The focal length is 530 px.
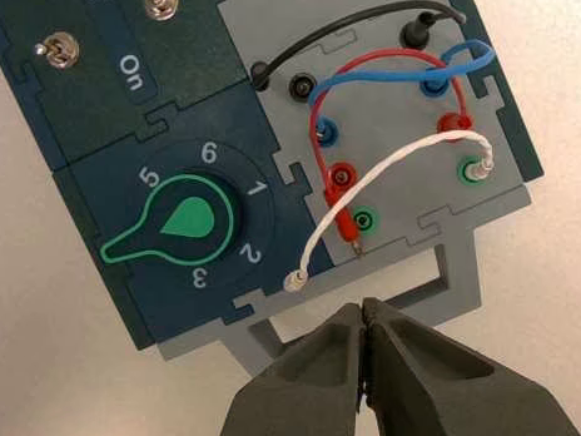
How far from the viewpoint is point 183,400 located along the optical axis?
0.367 meters

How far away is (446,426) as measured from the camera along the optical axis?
73mm

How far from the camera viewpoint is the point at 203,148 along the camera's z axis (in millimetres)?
260

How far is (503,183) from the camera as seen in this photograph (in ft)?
0.796

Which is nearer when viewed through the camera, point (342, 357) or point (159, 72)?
point (342, 357)

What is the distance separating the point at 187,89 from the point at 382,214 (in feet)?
0.362

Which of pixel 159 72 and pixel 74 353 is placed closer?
pixel 159 72

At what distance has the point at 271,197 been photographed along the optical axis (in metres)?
0.258

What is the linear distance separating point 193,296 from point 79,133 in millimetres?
97

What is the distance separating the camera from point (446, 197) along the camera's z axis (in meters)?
0.247

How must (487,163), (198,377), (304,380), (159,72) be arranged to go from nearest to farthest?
(304,380)
(487,163)
(159,72)
(198,377)

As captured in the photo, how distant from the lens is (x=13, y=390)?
381 mm

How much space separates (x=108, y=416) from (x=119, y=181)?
0.639 feet

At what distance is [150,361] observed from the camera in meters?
0.367

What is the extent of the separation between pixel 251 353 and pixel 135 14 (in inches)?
6.81

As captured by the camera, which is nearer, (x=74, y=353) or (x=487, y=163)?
(x=487, y=163)

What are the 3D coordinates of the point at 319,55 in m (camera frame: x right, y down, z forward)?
(0.014, -0.076, 0.249)

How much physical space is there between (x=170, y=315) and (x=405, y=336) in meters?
0.181

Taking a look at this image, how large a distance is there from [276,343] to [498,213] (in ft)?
0.423

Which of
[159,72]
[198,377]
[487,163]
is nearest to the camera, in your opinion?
[487,163]

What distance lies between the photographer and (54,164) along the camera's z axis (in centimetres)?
27.1

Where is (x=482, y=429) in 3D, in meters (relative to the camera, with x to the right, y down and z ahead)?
(0.027, 0.029, 0.071)

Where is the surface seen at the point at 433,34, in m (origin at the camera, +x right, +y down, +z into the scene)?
(0.066, -0.084, 0.242)
